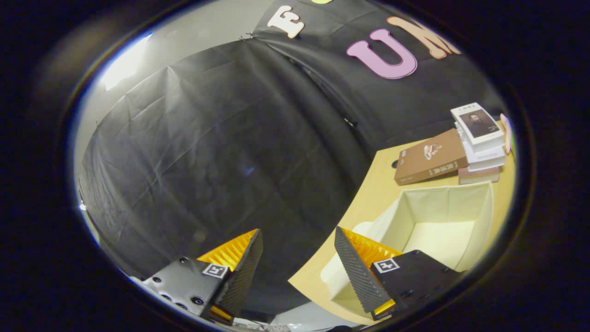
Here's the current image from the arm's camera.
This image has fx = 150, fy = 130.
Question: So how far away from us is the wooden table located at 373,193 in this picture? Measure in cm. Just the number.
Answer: 54.1

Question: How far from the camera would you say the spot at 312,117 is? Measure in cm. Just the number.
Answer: 79.3

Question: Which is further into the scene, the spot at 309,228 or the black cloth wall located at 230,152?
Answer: spot at 309,228

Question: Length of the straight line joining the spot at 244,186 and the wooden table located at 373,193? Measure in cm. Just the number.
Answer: 51.5

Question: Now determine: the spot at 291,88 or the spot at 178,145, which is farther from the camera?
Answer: spot at 291,88

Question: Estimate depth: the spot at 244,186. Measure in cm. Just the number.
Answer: 57.7

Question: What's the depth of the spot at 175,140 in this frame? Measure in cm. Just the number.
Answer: 46.8

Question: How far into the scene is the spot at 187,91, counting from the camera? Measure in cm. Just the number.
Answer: 49.6

